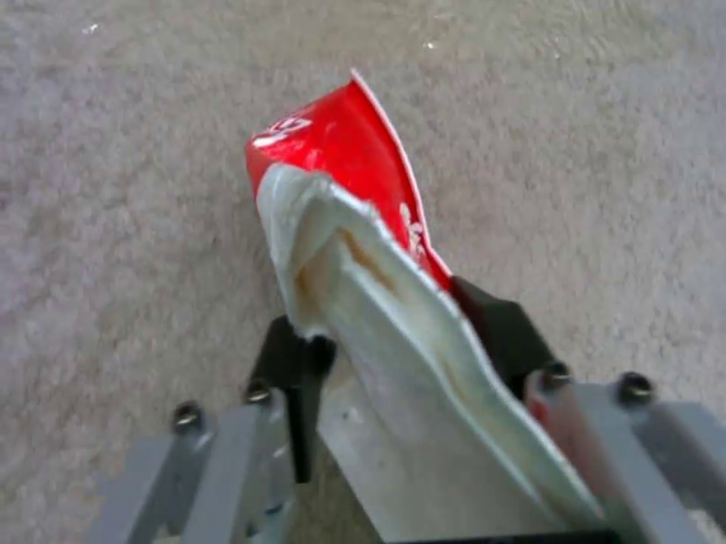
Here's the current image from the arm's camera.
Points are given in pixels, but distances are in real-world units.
The Euclidean distance from the spot at pixel (x=533, y=246) to the spot at pixel (x=615, y=471) measures 10.3 cm.
From the viewpoint of this photo, the spot at pixel (x=124, y=89) is 14.3 cm away.
Straight-line distance, the spot at pixel (x=354, y=430) to the spot at pixel (x=420, y=143): 9.6 cm.
Measured in 3D, the distance from the spot at pixel (x=606, y=110) to the spot at pixel (x=124, y=89) is 23.3 cm.
As for the spot at pixel (x=615, y=471) and the spot at pixel (x=420, y=143), the farther away is the spot at pixel (x=420, y=143).
From the look of it, the spot at pixel (x=533, y=246) is 15.9 cm from the camera.
Relative to the camera, the spot at pixel (x=354, y=430) sits at a depth of 12.0 cm.
Looking through the camera, the spot at pixel (x=216, y=137) is about 14.5 cm away.
